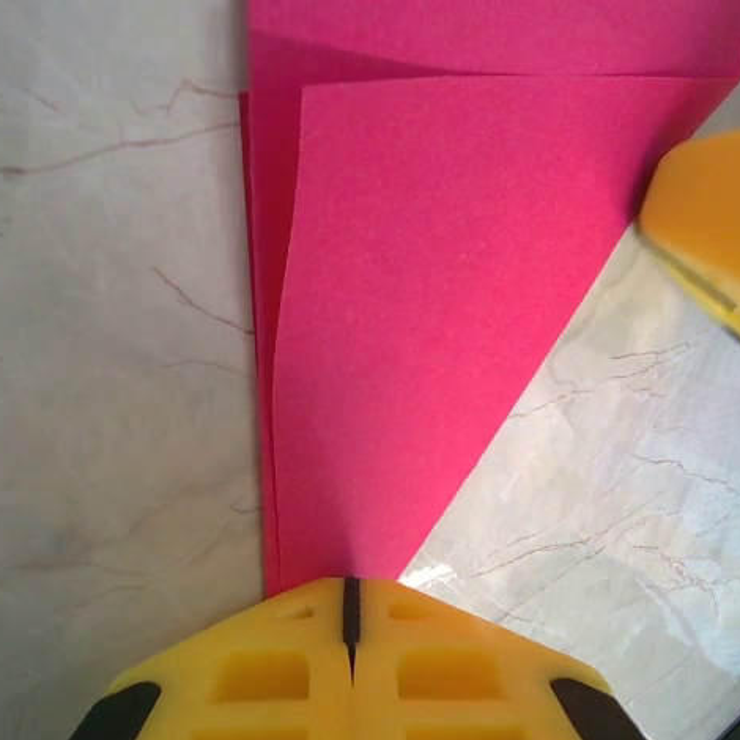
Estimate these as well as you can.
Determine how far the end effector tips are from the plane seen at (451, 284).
Approximately 0.051 m
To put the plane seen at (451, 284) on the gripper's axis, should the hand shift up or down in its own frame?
Up
